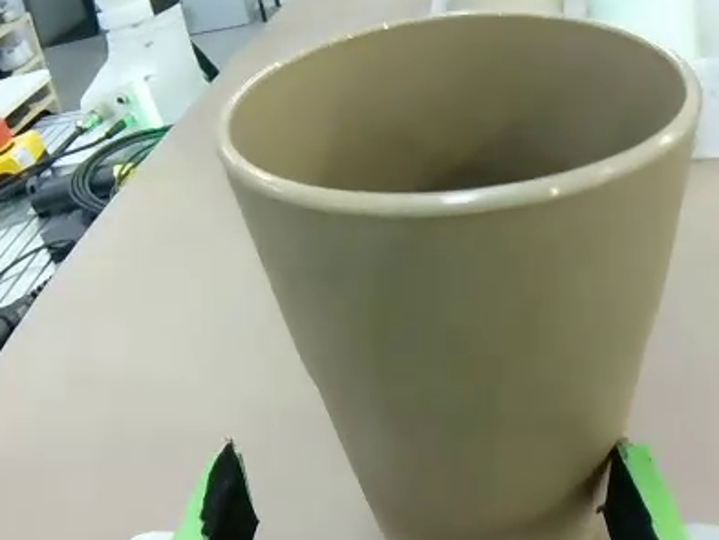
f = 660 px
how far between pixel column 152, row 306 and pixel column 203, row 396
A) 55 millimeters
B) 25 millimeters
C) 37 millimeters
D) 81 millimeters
D)
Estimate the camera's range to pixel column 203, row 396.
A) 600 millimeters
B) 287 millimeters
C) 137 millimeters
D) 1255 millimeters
B)
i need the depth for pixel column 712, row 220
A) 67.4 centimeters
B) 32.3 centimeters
B)
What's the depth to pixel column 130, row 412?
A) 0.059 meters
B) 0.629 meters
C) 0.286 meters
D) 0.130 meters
C)
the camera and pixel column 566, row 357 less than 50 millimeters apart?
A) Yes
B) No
B)
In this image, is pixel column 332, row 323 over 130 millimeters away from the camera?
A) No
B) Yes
A)
